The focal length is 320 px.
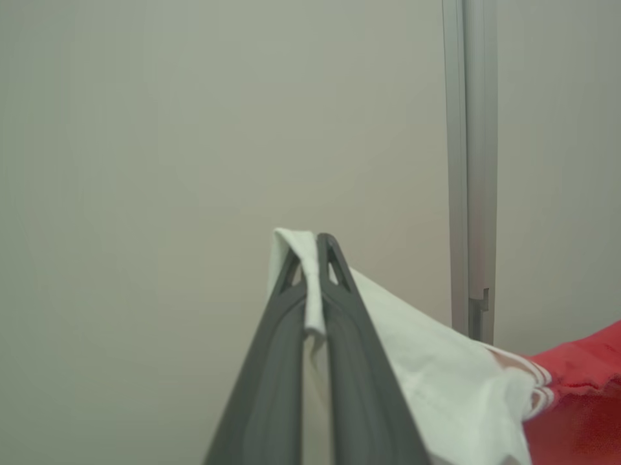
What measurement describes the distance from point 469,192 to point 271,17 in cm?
30.3

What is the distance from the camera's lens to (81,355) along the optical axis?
35.0 cm

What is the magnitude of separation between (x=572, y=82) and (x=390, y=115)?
0.252 m

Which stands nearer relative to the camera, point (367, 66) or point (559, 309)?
point (367, 66)

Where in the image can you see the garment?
[458,381]

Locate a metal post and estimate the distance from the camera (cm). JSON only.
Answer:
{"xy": [470, 161], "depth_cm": 37.9}

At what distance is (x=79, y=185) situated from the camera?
320 mm

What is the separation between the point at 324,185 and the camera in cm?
35.6

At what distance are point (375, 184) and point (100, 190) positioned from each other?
0.958ft

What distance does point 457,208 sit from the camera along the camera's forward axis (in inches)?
15.19

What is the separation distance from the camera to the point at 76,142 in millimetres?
312

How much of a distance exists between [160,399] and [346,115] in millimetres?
389

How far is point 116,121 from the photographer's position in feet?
1.031

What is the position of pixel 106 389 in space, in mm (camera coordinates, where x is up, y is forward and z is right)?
(-177, 361, -230)

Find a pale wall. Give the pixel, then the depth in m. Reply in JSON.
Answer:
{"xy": [103, 161], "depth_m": 0.319}

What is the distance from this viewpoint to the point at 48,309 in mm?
336

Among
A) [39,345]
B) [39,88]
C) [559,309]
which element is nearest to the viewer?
[39,88]

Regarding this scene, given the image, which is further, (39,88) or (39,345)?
(39,345)

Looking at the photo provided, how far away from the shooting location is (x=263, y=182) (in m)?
0.346

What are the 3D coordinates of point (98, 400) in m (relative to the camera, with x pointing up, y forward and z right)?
(-0.191, 0.362, -0.240)
